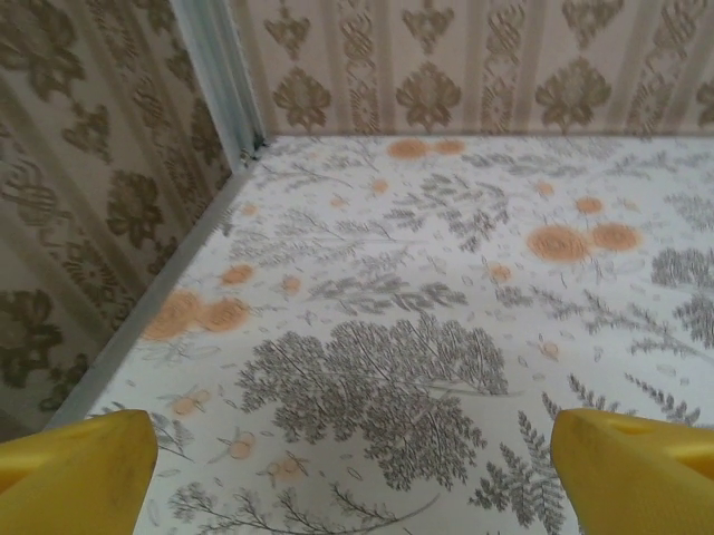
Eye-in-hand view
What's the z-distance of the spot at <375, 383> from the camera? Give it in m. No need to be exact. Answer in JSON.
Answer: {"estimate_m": 0.25}
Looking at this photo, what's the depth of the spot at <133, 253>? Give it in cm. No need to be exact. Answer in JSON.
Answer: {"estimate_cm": 38}
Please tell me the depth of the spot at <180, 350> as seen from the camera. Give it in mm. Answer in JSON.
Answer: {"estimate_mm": 284}
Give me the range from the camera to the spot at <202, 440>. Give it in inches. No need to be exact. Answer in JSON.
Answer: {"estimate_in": 9}
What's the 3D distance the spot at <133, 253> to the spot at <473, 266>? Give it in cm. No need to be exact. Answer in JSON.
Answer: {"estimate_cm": 29}
